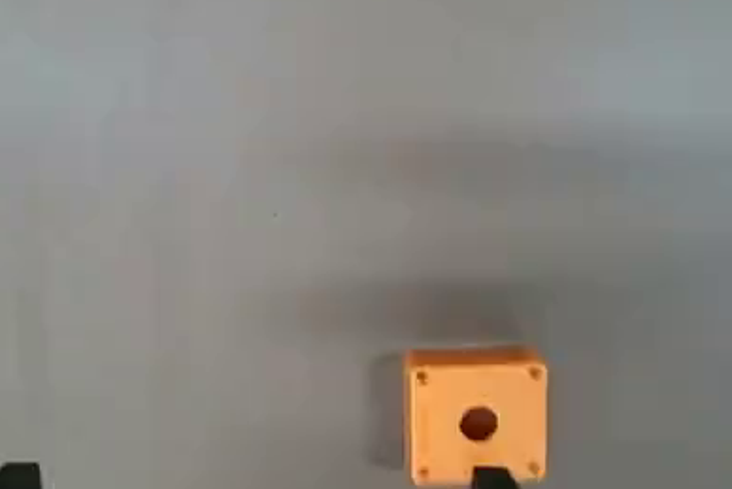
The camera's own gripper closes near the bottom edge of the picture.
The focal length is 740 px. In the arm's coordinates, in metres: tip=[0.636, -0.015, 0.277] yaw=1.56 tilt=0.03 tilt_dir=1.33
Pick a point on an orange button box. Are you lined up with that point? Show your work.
Orange button box: at (478, 421)
Spot straight below the gripper: (280, 263)
Offset right in the image ≈ 0.113 m
Offset up in the image ≈ -0.090 m
Image right, in the arm's axes = (cos(yaw), sin(yaw)) = (cos(1.56), sin(1.56)) = (0.011, 1.000)
Image up, in the arm's axes = (-sin(yaw), cos(yaw)) = (-1.000, 0.011)
Move = offset right · image right + offset up · image up = 0.113 · (0.011, 1.000) + (-0.090) · (-1.000, 0.011) = (0.091, 0.112) m
Goal = tip + move = (0.636, -0.015) + (0.091, 0.112) = (0.727, 0.097) m
Length of the move = √(0.091² + 0.112²) = 0.144 m
Lined up (within 0.02 m)? 0.144 ≥ 0.02, so no
